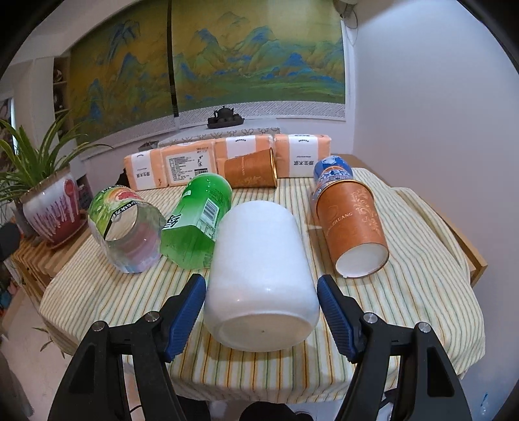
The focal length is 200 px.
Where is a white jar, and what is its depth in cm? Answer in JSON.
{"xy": [262, 304], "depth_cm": 9.0}
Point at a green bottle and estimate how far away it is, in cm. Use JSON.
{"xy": [188, 235], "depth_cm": 17.5}
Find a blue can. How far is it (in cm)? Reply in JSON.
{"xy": [332, 161], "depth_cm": 28.4}
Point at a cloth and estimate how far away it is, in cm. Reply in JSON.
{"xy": [424, 281], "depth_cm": 15.4}
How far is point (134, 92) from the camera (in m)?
1.326
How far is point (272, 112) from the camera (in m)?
1.527
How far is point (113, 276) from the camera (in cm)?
19.2
